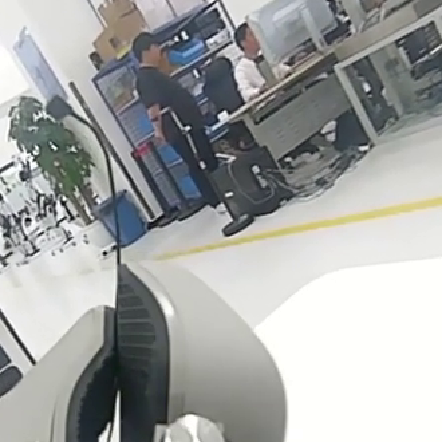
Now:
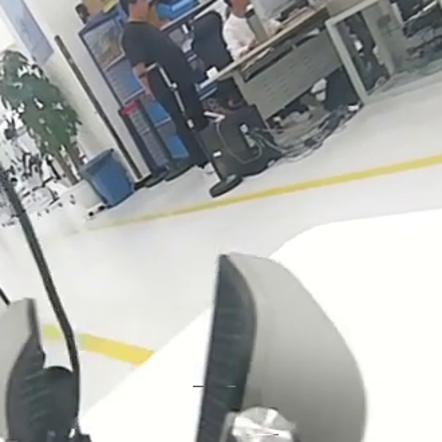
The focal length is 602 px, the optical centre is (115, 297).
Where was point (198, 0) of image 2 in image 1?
[209, 47]
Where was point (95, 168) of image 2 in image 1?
[109, 208]
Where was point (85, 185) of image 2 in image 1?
[98, 225]
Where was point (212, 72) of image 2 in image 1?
[223, 115]
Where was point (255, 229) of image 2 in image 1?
[267, 268]
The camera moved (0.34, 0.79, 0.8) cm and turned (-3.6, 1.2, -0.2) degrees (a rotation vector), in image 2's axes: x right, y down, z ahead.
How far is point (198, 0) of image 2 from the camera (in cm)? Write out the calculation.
In image 1: (209, 47)
Lens distortion: small
Corrected for the turn = (209, 47) rotated by (3.6, -1.2, 0.2) degrees = (200, 3)
Parallax in y = 3 - 0 = 3 px, too small to triangulate
Depth ~ 438.8 cm
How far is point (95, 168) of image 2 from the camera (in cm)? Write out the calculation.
In image 1: (109, 208)
Lens distortion: small
Corrected for the turn = (109, 208) rotated by (3.6, -1.2, 0.2) degrees = (97, 169)
Parallax in x = 97 - 95 = 2 px, too small to triangulate
Depth ~ 536.5 cm
